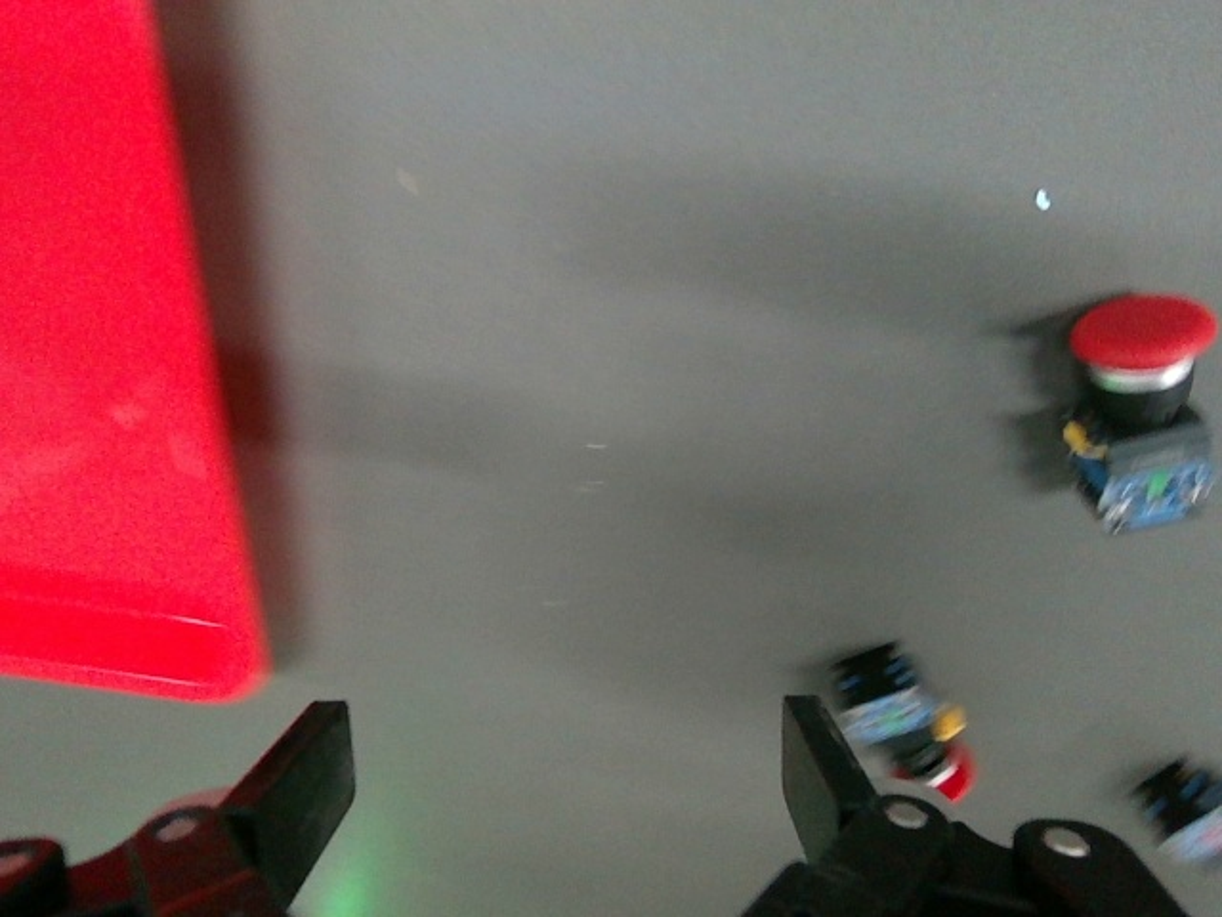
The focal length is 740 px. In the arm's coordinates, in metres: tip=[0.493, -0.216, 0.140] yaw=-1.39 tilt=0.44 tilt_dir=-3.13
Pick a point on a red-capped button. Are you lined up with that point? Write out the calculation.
Red-capped button: pixel (1131, 333)
Where the gripper would land: (617, 442)
Error right in the picture: about 0.166 m
Error up in the picture: about 0.054 m
Picture right, in the arm's axes = (cos(yaw), sin(yaw)) = (cos(-1.39), sin(-1.39)) = (0.180, -0.984)
Picture up, in the arm's axes = (-sin(yaw), cos(yaw)) = (0.984, 0.180)
Move = error right * picture right + error up * picture up = 0.166 * (0.180, -0.984) + 0.054 * (0.984, 0.180) = (0.083, -0.154) m
Target = tip + move = (0.493, -0.216) + (0.083, -0.154) = (0.576, -0.370) m
Length of the move = sqrt(0.083^2 + (-0.154)^2) = 0.175 m
Lined up (within 0.02 m)? 0.175 >= 0.02, so no
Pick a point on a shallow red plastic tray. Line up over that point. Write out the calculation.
Shallow red plastic tray: pixel (125, 564)
Where the gripper would land: (617, 442)
Error right in the picture: about -0.230 m
Error up in the picture: about -0.071 m
Picture right, in the arm's axes = (cos(yaw), sin(yaw)) = (cos(-1.39), sin(-1.39)) = (0.180, -0.984)
Picture up, in the arm's axes = (-sin(yaw), cos(yaw)) = (0.984, 0.180)
Move = error right * picture right + error up * picture up = -0.230 * (0.180, -0.984) + (-0.071) * (0.984, 0.180) = (-0.111, 0.214) m
Target = tip + move = (0.493, -0.216) + (-0.111, 0.214) = (0.382, -0.002) m
Length of the move = sqrt((-0.111)^2 + 0.214^2) = 0.241 m
Lined up before moving (within 0.02 m)? 0.241 >= 0.02, so no
